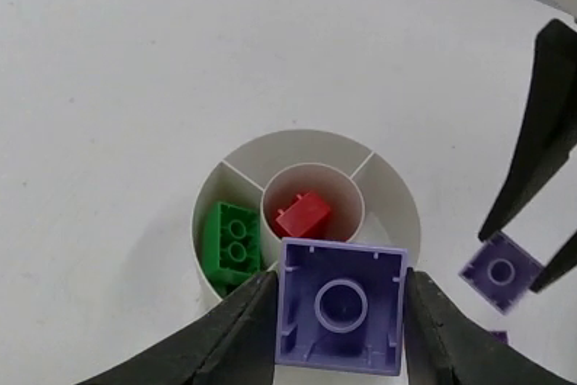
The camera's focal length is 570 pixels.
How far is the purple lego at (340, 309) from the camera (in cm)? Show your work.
Real size ≈ 3.1 cm
Edges: (335, 370), (346, 244)
Size in the image = √((346 - 335)² + (370 - 244)²) = 126 px
Distance = focal length × real size / size in the image = 570 × 3.1 / 126 = 14.0 cm
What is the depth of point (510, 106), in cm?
56.5
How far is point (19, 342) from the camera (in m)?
0.389
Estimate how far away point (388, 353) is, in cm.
14.6
